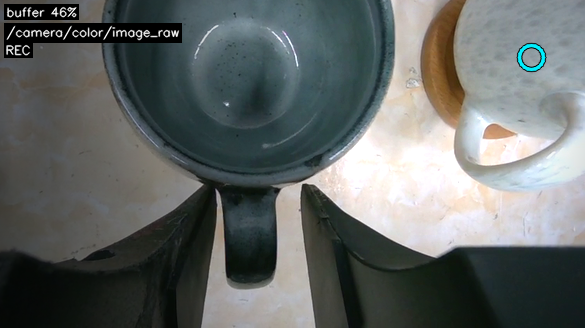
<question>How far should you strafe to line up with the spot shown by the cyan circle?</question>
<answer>0.105 m right.</answer>
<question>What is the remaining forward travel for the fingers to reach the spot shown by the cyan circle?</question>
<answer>0.027 m.</answer>
